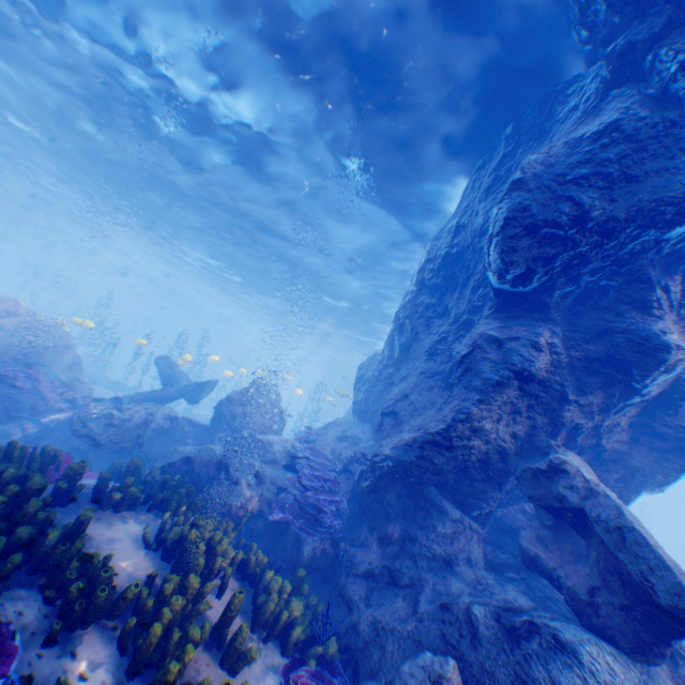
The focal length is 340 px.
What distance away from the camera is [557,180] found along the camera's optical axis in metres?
5.93

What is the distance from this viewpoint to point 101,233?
32.0 m

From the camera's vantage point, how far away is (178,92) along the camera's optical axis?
38.1 feet

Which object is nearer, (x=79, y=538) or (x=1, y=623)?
(x=1, y=623)

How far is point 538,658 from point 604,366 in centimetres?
496

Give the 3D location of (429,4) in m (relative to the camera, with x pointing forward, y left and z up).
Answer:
(6.88, -1.75, 6.79)

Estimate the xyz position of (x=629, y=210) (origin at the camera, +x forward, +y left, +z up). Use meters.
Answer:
(5.53, -4.64, 2.13)

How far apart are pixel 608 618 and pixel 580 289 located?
18.0ft

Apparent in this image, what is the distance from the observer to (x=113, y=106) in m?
13.6

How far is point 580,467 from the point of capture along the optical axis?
5.68 meters

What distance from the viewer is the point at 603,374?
6676mm

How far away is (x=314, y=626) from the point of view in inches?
208

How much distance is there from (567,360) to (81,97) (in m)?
19.4

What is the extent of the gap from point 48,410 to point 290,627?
1183 cm

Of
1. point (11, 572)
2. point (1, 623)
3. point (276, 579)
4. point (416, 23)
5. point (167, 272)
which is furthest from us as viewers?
point (167, 272)

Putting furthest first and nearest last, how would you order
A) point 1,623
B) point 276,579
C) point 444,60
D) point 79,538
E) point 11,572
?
1. point 444,60
2. point 276,579
3. point 79,538
4. point 11,572
5. point 1,623

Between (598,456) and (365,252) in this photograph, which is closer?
(598,456)

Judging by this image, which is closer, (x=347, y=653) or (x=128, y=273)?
(x=347, y=653)

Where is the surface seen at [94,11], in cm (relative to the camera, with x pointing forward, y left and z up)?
(980, 709, 948)

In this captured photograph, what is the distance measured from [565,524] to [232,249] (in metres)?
23.1

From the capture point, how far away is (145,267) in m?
38.4

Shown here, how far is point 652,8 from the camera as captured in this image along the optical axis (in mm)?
5195

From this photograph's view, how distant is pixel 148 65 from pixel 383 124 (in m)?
7.93
